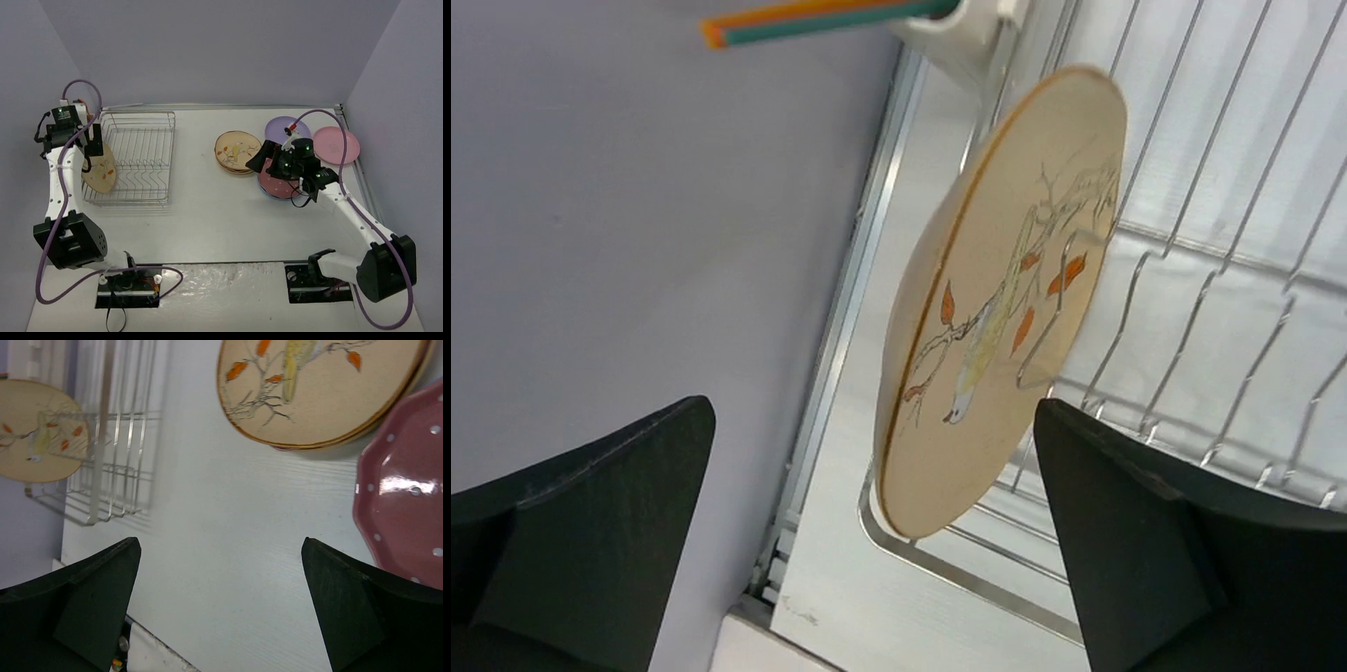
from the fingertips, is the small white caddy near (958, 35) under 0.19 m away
Yep.
